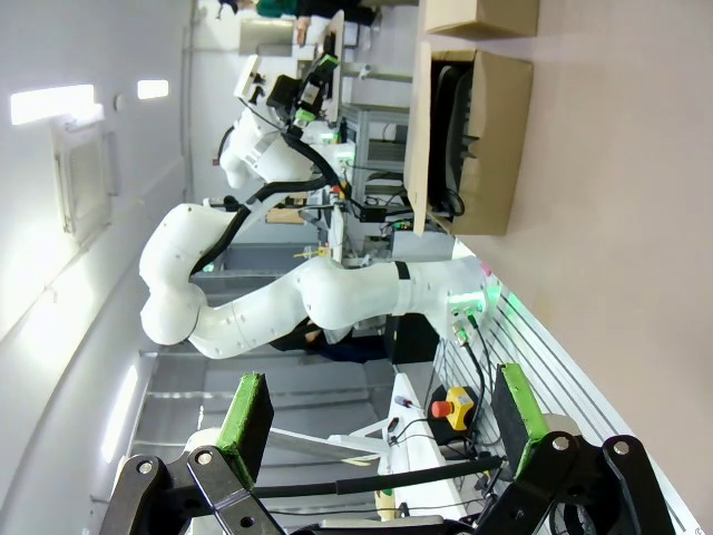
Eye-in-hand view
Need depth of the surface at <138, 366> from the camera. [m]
I'd estimate 3.541 m.

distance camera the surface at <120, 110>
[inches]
It's 123.1 in away.

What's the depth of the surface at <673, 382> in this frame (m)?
Depth: 0.259 m.

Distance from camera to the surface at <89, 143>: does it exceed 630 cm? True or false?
false

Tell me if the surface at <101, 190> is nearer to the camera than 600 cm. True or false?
true

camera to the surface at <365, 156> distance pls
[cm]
Depth: 227.3 cm.

